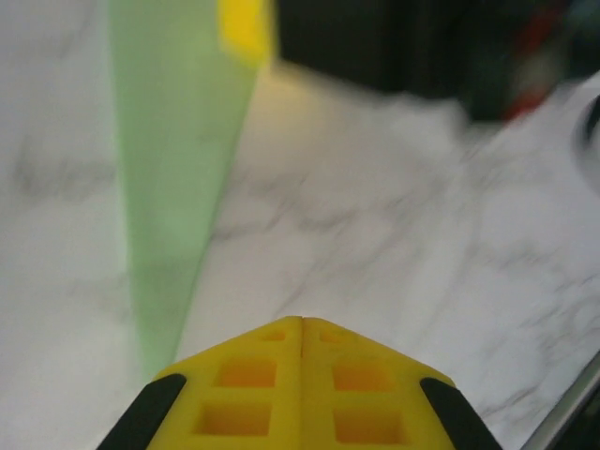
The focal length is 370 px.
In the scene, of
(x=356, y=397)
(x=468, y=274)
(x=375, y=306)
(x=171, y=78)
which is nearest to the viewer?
(x=356, y=397)

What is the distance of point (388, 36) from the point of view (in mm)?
87

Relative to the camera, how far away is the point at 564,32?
71 mm

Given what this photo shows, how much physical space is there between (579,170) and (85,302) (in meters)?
0.337

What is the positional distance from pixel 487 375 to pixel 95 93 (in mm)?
256

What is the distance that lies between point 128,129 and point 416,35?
0.297 feet

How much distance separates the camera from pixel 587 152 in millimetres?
287

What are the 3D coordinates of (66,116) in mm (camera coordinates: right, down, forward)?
(-70, -32, 110)

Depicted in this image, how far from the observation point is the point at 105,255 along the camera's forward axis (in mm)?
117

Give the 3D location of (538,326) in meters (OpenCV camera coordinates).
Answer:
(0.171, 0.074, 0.260)

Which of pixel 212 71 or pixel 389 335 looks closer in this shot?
pixel 212 71

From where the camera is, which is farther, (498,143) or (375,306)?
(498,143)

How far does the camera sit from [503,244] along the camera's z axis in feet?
0.763

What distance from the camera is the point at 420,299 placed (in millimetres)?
194

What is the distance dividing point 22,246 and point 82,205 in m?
0.020

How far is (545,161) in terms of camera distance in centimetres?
25.4

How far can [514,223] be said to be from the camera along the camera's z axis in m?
0.237
